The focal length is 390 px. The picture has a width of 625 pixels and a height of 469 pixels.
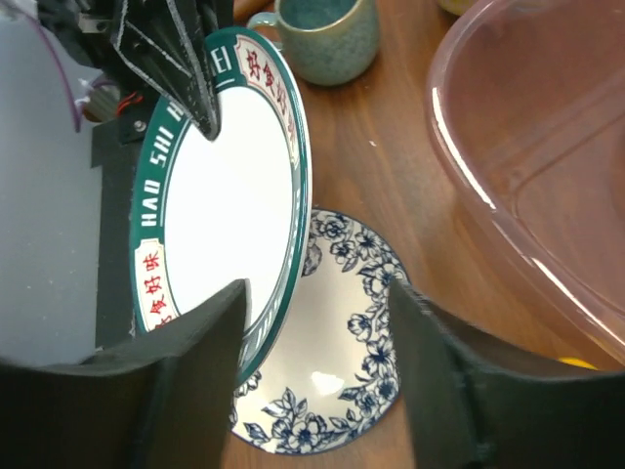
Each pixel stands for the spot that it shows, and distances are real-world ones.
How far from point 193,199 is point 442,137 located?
6.33 inches

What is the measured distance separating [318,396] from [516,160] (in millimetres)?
280

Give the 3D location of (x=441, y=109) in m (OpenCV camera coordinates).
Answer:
(0.069, -0.074, 0.216)

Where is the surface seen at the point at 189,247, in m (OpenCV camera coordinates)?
(-0.086, 0.005, 0.253)

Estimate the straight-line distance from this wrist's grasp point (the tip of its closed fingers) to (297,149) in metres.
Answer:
0.056

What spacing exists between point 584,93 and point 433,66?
23.1cm

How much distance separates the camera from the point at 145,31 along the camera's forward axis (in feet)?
0.719

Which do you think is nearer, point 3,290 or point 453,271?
point 453,271

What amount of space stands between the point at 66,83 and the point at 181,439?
25.86 inches

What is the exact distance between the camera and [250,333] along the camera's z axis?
0.179 metres

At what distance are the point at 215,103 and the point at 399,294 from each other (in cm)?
16.6

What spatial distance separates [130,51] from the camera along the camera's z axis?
0.750 feet

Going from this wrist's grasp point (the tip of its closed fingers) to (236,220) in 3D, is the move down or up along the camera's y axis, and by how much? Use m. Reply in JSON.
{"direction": "up", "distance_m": 0.030}

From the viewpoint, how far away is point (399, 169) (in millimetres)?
387

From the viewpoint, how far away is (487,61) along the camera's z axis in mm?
261

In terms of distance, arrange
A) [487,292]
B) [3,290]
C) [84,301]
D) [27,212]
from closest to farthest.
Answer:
[487,292] → [84,301] → [3,290] → [27,212]

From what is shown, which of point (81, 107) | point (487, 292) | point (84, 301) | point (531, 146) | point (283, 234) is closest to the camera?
point (283, 234)

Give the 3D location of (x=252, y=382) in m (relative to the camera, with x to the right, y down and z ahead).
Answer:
(-0.061, 0.128, 0.347)

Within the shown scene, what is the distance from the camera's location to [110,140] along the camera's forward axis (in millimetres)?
503

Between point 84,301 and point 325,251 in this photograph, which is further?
point 84,301

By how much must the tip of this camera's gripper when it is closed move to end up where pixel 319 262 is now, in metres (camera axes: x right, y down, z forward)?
(0.001, 0.003, 0.220)

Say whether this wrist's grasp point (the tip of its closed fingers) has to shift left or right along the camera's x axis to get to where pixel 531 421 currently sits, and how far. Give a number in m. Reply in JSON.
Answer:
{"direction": "right", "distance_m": 0.031}

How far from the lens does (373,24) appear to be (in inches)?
15.07

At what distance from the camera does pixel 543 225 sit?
0.334 m

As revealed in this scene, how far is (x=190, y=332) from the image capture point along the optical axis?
9.1 centimetres

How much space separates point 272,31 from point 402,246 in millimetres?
295
